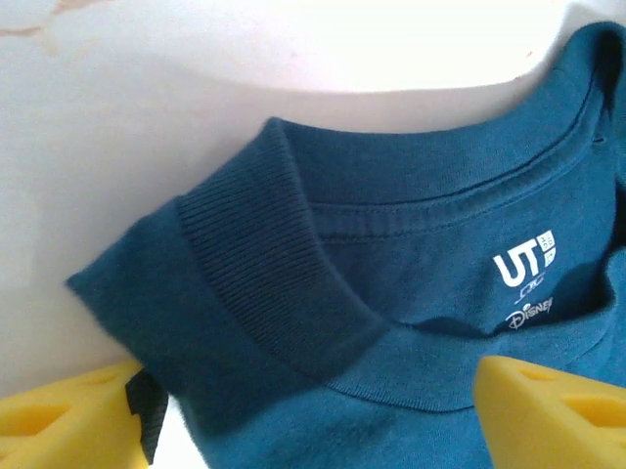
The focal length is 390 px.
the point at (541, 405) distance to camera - 6.7 cm
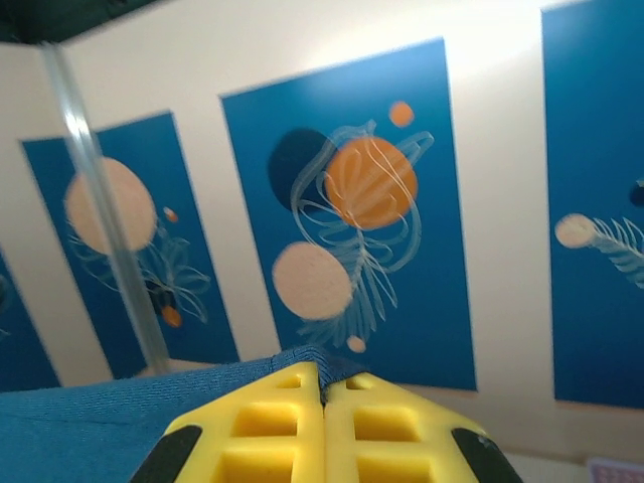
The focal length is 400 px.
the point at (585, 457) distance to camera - 69.1 cm
